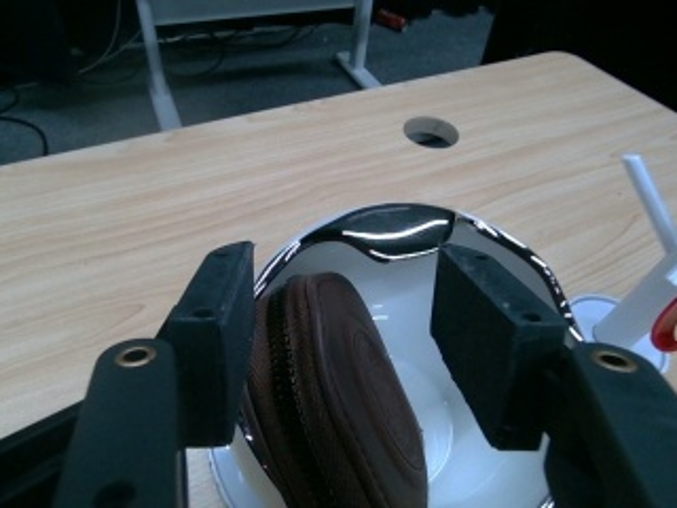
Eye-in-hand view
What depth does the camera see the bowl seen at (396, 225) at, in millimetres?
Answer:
The bowl seen at (396, 225) sits about 167 mm away.
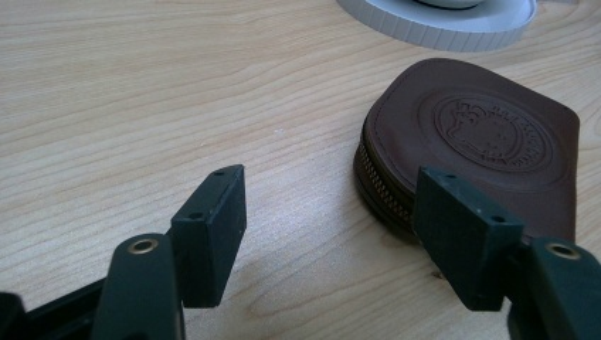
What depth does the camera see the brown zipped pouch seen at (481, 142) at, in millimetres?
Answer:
The brown zipped pouch seen at (481, 142) sits about 130 mm away.
